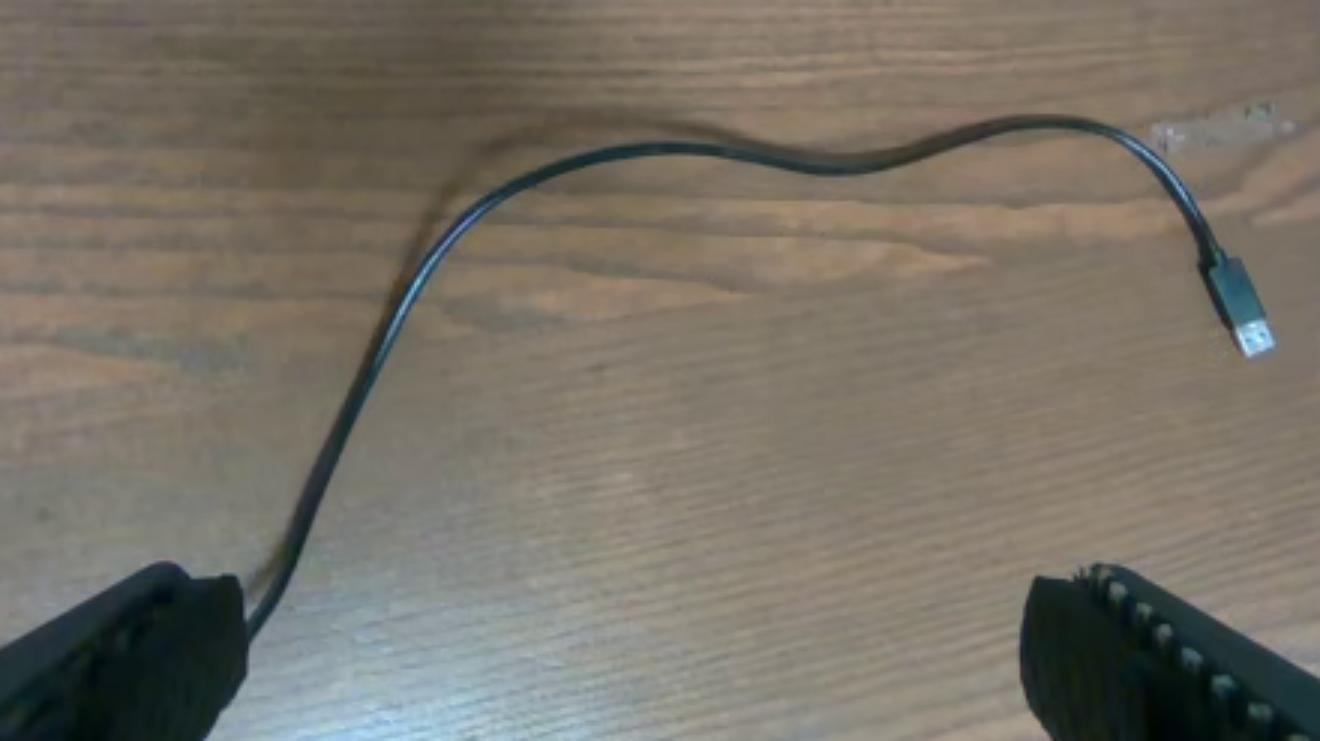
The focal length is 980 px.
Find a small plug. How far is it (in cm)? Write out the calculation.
Location: (1228, 283)
Opposite edges: (1218, 260), (1259, 353)
Size in pixels = √((1259 − 1218)² + (353 − 260)²) = 102 px
True size ≈ 4.2 cm
Depth = focal length × true size ÷ size in pixels = 980 × 4.2 ÷ 102 = 40.4 cm
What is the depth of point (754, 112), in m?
0.361
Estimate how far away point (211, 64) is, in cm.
30.8
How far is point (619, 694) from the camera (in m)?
0.303
